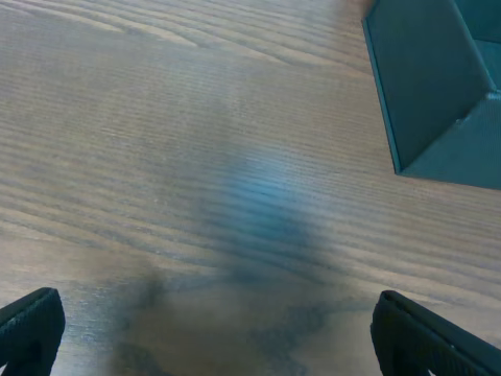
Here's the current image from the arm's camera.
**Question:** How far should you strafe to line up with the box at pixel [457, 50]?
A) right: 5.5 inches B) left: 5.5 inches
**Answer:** A

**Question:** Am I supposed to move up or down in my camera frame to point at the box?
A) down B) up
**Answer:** B

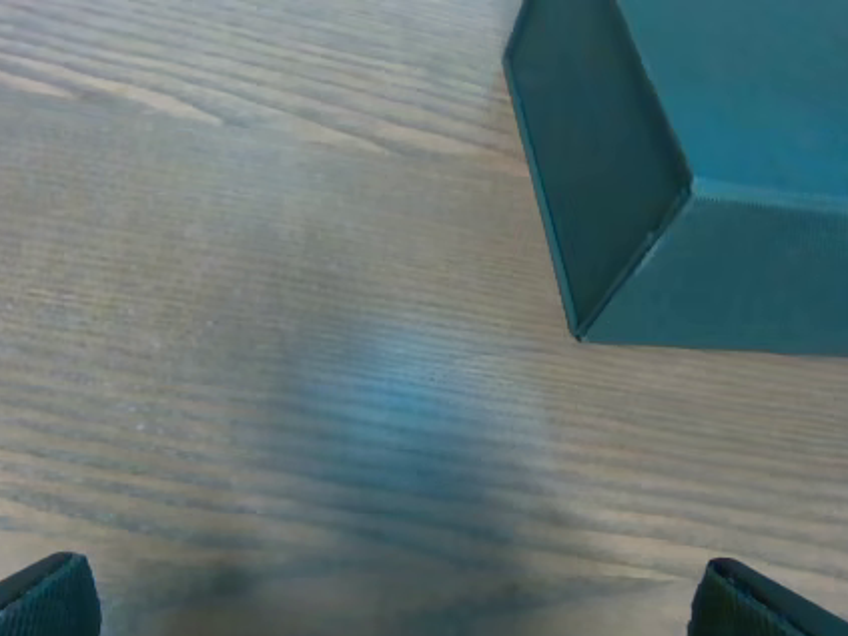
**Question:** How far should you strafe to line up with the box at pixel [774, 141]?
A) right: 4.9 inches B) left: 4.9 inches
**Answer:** A

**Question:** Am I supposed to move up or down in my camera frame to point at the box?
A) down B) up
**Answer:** B

